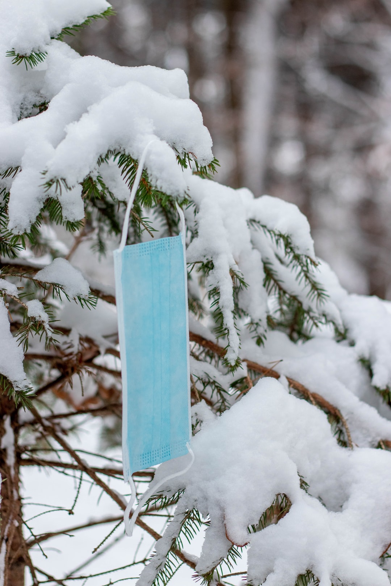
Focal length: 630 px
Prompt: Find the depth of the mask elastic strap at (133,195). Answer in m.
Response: 0.449 m

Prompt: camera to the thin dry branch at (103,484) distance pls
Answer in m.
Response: 0.571 m

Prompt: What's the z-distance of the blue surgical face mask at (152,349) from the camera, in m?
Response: 0.483 m

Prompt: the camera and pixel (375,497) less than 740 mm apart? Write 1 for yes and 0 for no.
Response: 1

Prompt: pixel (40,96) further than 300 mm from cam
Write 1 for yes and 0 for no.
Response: 1

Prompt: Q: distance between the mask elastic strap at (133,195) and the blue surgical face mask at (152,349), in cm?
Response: 11.8 cm

